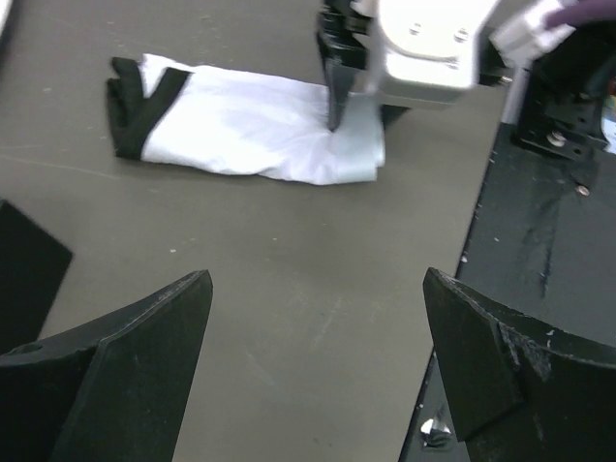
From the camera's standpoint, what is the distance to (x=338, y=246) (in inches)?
11.01

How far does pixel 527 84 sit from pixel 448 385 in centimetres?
34.8

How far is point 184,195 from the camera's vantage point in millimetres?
291

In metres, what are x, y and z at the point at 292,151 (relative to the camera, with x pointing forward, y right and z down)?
(0.293, -0.012, -0.061)

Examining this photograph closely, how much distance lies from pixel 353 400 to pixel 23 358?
8.07 inches

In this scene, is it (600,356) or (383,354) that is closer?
(600,356)

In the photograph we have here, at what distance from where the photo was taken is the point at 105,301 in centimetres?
25.1

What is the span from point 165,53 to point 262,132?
149 mm

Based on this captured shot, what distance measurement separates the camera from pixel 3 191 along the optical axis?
0.282 m

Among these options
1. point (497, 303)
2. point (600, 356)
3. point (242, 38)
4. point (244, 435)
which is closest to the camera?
point (600, 356)

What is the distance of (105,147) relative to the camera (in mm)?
305

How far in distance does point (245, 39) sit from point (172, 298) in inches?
13.21

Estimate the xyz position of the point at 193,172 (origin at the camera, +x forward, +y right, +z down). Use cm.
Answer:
(30.0, -9.1, -4.6)

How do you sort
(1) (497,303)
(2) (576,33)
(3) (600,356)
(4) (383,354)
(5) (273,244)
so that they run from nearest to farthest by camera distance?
(3) (600,356)
(1) (497,303)
(4) (383,354)
(5) (273,244)
(2) (576,33)

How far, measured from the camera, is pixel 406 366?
24.4 cm

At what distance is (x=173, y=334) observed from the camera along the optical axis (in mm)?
112

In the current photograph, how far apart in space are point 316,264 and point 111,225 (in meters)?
0.152

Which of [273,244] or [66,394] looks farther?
[273,244]

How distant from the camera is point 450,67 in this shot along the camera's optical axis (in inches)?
6.11

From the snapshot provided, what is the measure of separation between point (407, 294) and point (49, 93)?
34.2 centimetres

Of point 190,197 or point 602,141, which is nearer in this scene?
point 190,197

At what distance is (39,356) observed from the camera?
64 mm

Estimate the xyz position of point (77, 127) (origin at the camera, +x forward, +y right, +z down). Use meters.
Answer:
(0.313, -0.191, -0.086)
